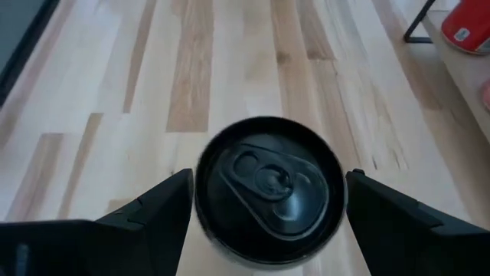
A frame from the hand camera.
Is the gripper's horizontal pixel coordinate smaller or larger than the red can at 467,22's, when x is measured from the left edge of the camera image?
Answer: Smaller
If the gripper visits the red can at 467,22 and then comes home, is the homeward part of the trip rightward as seen from the wrist camera?
Answer: No
First claim: the canned beverage at 271,190 is not nearer the camera than the red can at 467,22. Second claim: the red can at 467,22 is not nearer the camera than the canned beverage at 271,190. Which is accurate, the first claim or the second claim?
Answer: The second claim
